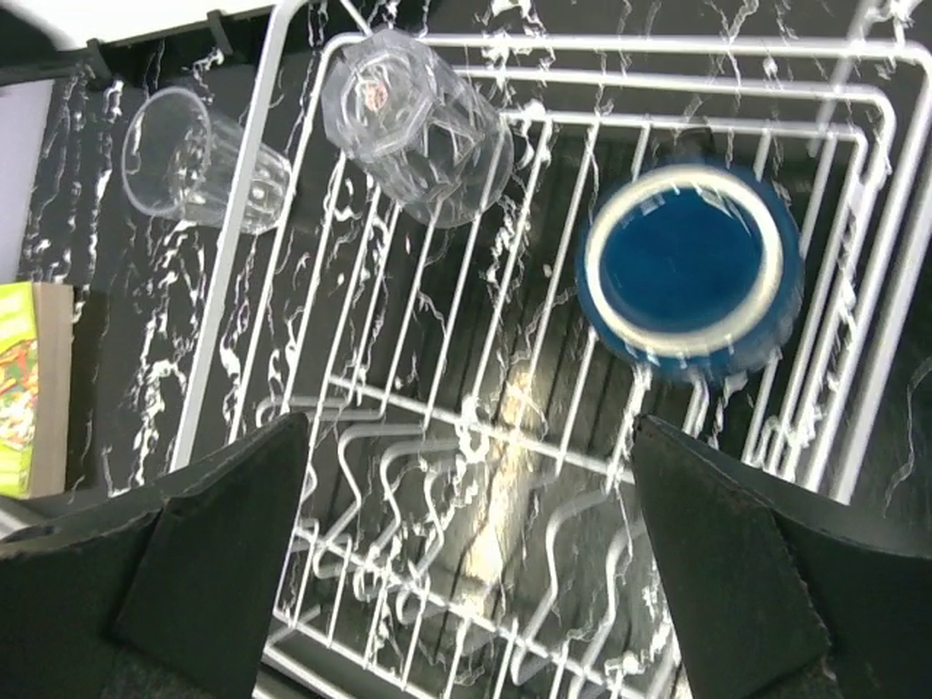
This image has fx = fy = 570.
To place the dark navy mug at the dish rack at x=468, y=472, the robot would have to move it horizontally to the left in the image.
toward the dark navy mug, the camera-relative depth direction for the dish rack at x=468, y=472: closer
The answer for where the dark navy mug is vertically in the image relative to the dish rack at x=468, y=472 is up.
